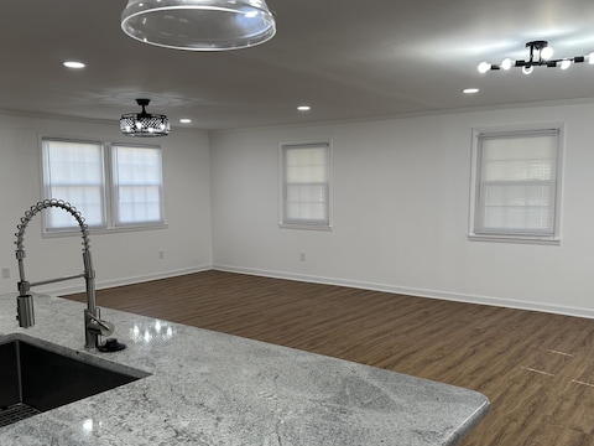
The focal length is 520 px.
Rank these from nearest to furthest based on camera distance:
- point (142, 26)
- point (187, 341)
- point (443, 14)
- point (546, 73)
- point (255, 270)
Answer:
1. point (142, 26)
2. point (187, 341)
3. point (443, 14)
4. point (546, 73)
5. point (255, 270)

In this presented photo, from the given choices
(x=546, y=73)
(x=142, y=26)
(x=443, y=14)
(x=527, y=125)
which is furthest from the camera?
(x=527, y=125)

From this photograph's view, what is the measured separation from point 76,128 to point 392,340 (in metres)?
5.06

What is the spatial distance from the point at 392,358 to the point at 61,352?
3.03 meters

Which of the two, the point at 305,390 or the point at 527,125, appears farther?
the point at 527,125

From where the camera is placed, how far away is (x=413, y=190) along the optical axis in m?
6.76

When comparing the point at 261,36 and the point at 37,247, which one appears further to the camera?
the point at 37,247

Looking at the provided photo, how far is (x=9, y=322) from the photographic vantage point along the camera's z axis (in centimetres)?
216

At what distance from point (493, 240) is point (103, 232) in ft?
17.2

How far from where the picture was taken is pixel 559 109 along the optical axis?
5660 millimetres

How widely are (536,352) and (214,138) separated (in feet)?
20.3

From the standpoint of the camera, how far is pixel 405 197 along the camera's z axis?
269 inches

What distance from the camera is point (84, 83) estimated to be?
4.66 metres

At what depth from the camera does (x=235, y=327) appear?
208 inches

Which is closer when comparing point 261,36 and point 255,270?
point 261,36

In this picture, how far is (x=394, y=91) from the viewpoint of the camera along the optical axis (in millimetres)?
5085

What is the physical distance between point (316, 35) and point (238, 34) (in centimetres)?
181

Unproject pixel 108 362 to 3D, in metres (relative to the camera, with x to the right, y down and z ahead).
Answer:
(-0.62, 0.46, 1.69)

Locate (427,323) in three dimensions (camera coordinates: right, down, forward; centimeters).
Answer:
(137, 106, 537)

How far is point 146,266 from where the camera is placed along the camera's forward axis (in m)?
8.00

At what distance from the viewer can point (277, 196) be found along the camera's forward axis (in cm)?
816

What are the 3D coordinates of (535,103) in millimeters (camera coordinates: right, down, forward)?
(2642, -1320, 5778)

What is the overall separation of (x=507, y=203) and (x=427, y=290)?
1.49m
